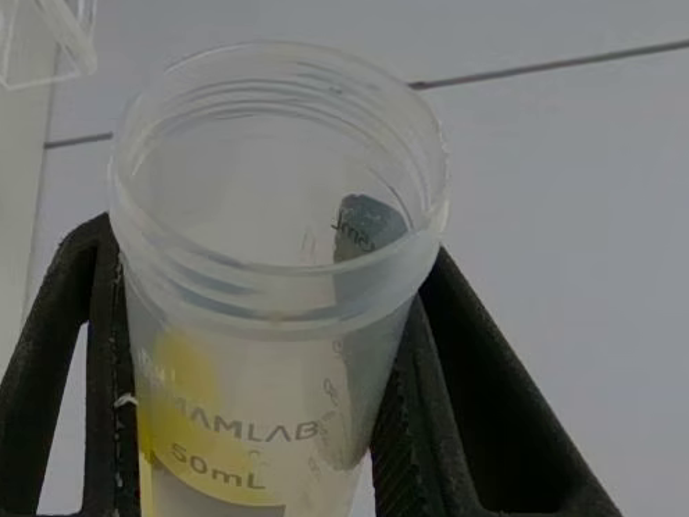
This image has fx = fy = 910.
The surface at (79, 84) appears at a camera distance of 0.476 m.
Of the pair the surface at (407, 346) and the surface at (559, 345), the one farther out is the surface at (559, 345).
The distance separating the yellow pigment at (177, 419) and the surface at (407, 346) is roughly 0.029 m.
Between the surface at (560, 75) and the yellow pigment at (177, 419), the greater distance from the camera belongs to the surface at (560, 75).
